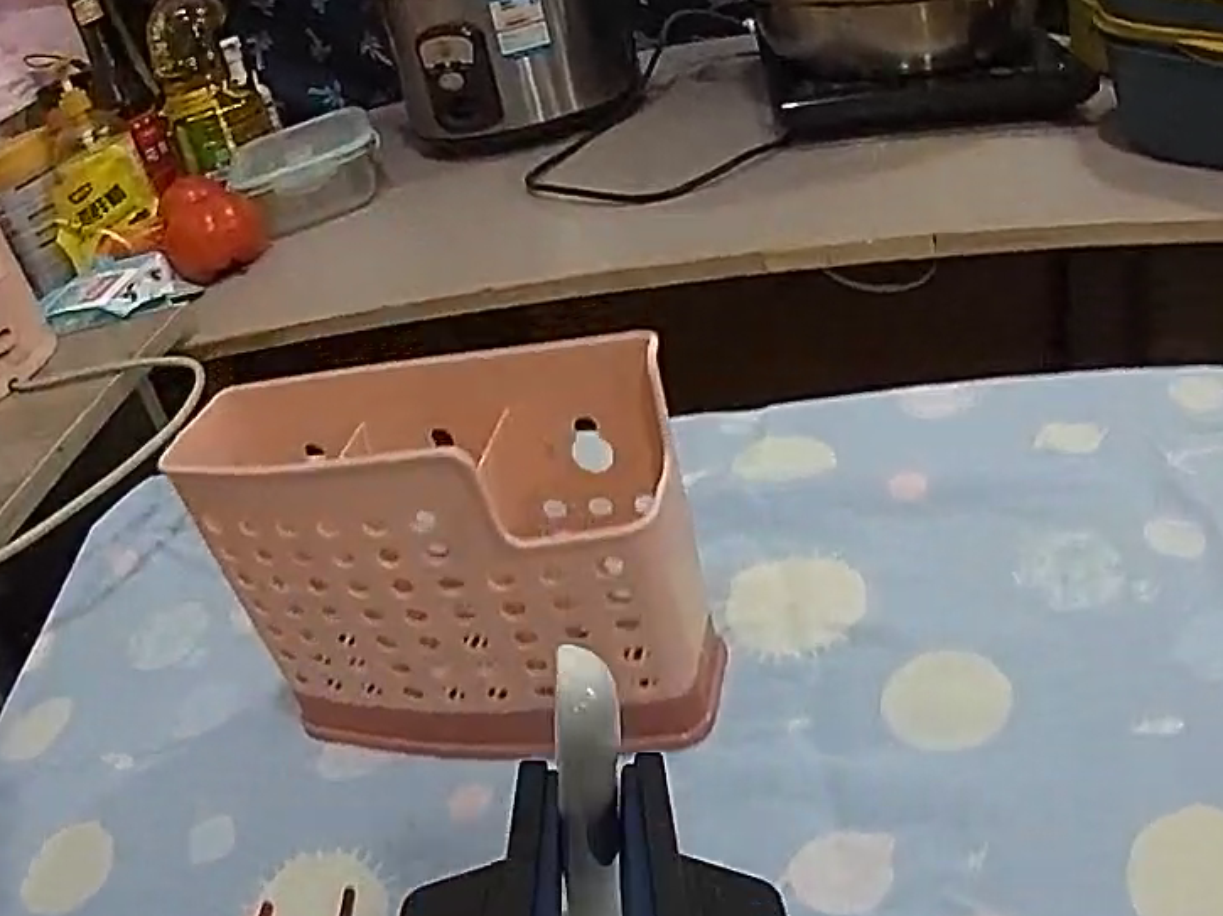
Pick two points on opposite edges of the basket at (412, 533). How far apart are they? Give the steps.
Actual size ≈ 16.0 cm
Edges: (417, 362), (470, 755)
Apparent size = √((470 - 417)² + (755 - 362)²) = 397 px
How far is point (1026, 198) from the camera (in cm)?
67.1
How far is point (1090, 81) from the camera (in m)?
0.75
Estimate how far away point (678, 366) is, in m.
0.85
